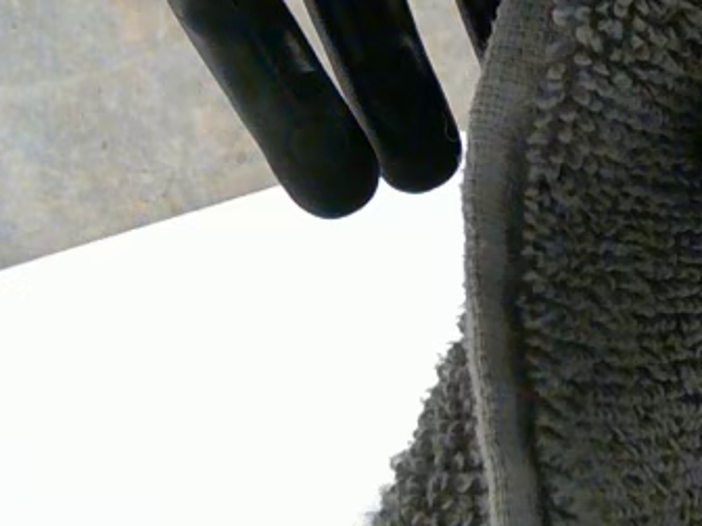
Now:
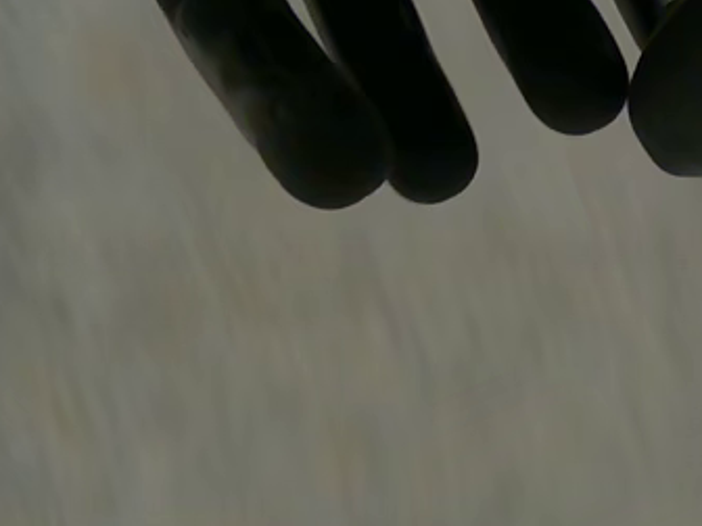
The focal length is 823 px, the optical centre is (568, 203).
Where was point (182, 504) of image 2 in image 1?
[2, 68]
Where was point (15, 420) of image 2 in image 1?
out of view
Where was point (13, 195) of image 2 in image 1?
out of view
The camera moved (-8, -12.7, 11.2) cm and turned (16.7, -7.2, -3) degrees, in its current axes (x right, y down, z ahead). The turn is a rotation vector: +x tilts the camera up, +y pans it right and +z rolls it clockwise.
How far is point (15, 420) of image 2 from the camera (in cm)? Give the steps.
In image 1: out of view, so can't triangulate
Depth by eye ≈ 49.3 cm
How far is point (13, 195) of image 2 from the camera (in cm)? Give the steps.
In image 1: out of view, so can't triangulate
Depth by eye ≈ 49.1 cm
